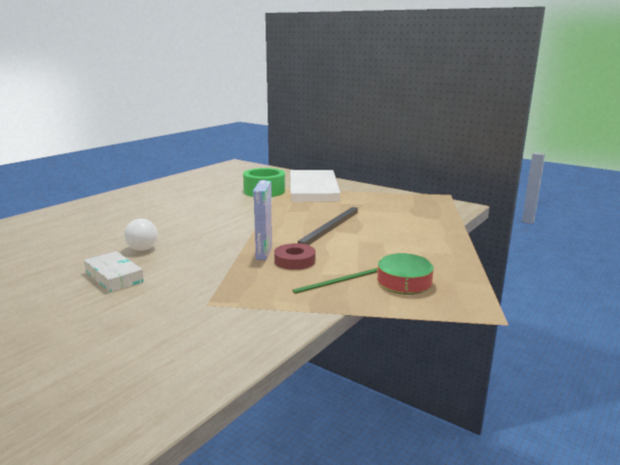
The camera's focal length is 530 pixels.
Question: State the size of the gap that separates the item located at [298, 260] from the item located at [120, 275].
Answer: 21.2 cm

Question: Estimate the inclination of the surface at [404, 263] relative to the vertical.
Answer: 90°

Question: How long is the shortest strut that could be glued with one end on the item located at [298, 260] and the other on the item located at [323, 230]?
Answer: 2.4 cm

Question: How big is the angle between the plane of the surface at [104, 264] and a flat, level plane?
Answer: 0°

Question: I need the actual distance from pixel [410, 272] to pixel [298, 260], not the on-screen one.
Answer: 18.7 cm

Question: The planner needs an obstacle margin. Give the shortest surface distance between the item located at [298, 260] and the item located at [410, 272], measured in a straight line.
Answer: 11.4 cm

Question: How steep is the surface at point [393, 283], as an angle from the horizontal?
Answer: 90°

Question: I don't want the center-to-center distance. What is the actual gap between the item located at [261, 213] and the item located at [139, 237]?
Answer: 18.1 cm

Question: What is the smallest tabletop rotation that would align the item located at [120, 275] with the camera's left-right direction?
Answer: 48°

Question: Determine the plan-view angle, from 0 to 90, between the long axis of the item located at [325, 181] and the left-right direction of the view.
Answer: 88°

